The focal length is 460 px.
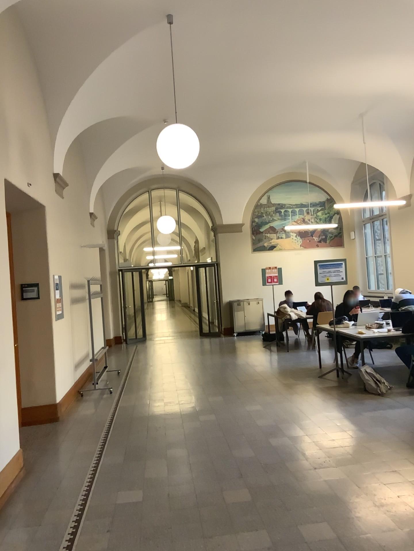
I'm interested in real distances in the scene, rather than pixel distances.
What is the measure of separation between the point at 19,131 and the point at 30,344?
2.20 metres

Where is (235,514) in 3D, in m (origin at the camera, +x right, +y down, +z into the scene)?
(0.20, 1.65, 3.09)

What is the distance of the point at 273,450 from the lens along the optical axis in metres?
4.16

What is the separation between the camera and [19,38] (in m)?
4.89

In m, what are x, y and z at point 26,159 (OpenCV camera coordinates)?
(-1.86, -1.14, 4.75)

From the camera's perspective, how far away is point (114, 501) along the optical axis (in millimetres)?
3381

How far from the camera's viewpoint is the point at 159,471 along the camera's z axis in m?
3.86

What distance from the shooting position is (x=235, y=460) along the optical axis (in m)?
3.98

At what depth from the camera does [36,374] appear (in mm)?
4992

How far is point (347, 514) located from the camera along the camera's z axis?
3.01 m

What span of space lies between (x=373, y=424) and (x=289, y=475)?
1.51 m

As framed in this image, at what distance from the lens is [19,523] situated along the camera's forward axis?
3.16 m

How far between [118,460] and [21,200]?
9.10 ft

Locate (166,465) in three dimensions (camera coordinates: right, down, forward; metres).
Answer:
(-0.35, 1.70, 3.99)

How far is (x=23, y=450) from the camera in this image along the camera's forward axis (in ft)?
14.7
